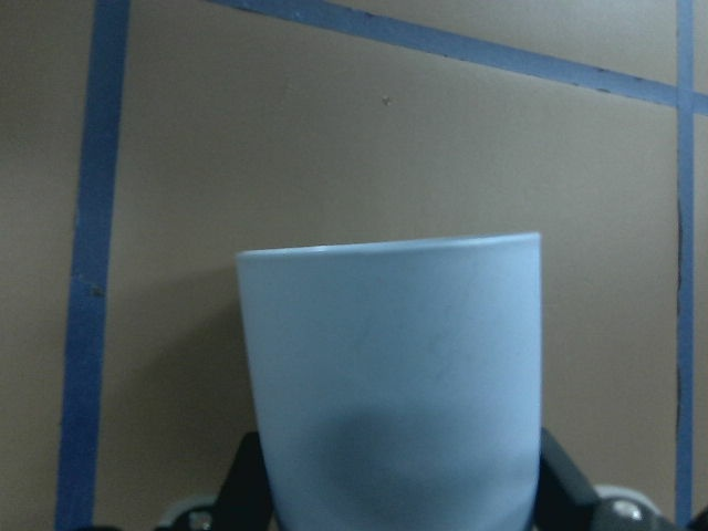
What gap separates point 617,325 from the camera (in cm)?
22.4

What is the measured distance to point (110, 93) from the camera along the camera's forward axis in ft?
0.524

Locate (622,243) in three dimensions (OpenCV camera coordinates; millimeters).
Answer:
(118, -10, 227)

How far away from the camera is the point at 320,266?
0.100m

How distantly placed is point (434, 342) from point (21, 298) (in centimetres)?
12.3

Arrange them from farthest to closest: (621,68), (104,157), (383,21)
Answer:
(621,68) > (383,21) > (104,157)

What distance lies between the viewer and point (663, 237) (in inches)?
9.28

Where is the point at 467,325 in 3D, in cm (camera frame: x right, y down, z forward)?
(2.3, 1.2, 10.4)

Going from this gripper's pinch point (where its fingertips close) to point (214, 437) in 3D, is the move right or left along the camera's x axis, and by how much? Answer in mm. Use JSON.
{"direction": "left", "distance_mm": 58}

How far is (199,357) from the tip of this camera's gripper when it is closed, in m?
0.069

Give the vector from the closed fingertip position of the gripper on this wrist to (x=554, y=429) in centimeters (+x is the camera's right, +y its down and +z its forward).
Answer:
(6.9, 0.9, 5.0)

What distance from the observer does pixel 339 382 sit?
0.102 m

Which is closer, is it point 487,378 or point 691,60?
point 487,378

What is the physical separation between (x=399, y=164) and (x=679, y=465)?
0.619ft

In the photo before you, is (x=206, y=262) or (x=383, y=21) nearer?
(x=206, y=262)

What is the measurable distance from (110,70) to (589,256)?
0.642 ft

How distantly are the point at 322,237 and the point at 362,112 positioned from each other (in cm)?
4.9

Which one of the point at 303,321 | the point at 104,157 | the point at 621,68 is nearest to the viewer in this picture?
the point at 303,321

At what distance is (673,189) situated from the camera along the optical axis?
0.785 ft

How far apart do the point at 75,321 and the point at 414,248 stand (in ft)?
0.366

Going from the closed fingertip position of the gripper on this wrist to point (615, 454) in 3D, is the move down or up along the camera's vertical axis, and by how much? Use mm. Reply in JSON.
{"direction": "down", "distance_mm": 23}

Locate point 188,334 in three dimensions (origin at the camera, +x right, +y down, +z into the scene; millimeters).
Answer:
(-53, 22, 164)

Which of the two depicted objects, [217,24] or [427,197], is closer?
[217,24]

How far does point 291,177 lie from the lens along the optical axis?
17.8cm

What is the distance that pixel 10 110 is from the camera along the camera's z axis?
0.150 m

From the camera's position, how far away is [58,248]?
0.153 m

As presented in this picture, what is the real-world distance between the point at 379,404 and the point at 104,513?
0.106 metres
